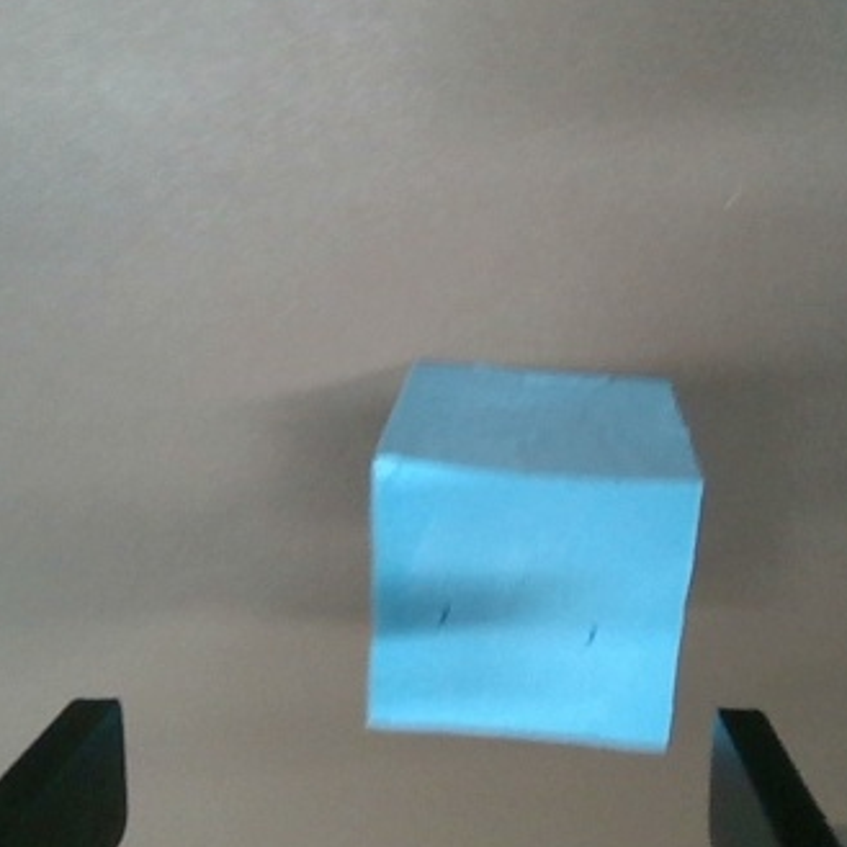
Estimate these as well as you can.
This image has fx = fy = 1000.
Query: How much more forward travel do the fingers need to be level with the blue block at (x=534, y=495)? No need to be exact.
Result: 2 cm
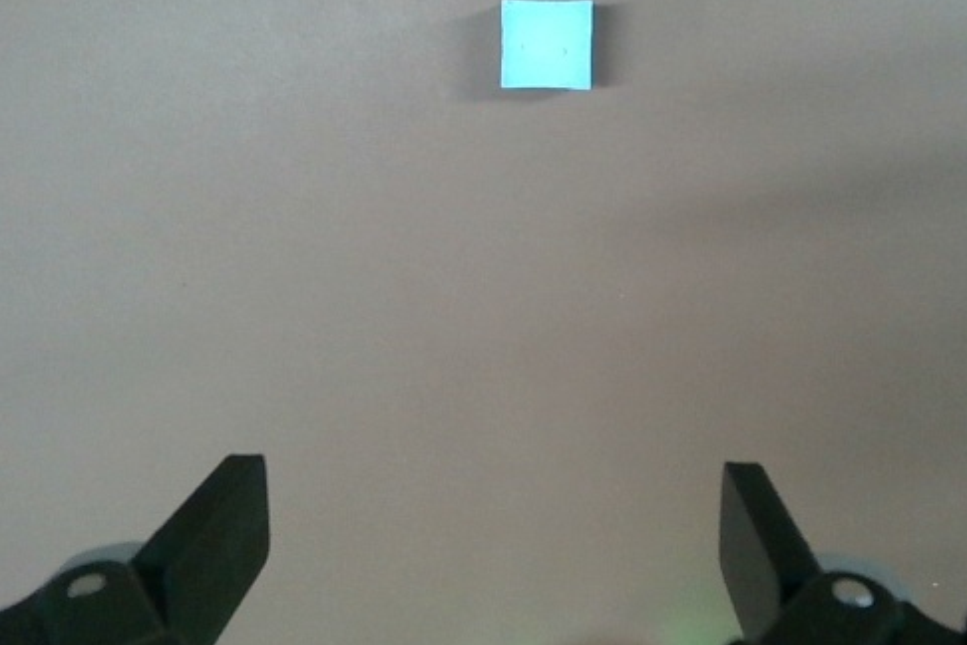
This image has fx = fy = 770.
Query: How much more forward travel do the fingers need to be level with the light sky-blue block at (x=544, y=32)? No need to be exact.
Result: 39 cm
